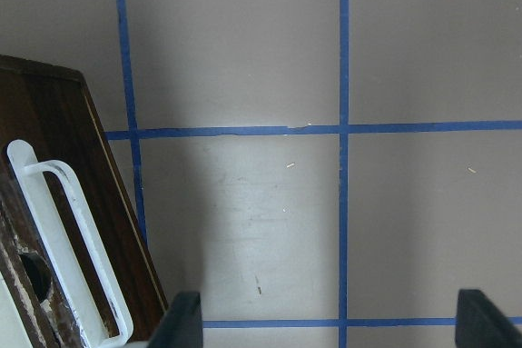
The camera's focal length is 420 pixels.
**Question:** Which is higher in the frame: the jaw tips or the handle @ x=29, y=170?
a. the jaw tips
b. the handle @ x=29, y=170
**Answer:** b.

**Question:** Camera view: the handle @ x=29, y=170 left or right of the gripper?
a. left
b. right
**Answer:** a.

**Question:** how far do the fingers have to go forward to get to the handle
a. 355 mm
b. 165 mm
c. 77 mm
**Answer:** b.

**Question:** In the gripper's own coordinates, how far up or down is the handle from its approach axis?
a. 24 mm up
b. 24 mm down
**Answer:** a.

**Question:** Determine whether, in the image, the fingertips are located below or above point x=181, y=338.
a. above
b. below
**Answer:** a.

